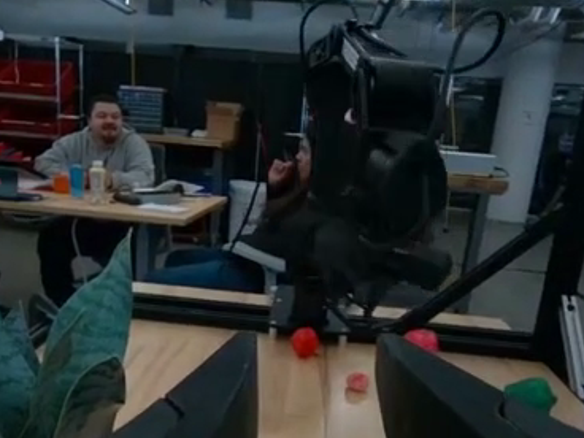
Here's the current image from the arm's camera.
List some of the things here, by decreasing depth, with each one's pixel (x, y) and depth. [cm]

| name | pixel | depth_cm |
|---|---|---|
| cardboard box | [222, 119] | 483.3 |
| plastic bottle | [76, 172] | 249.4 |
| plastic bottle | [97, 172] | 245.8 |

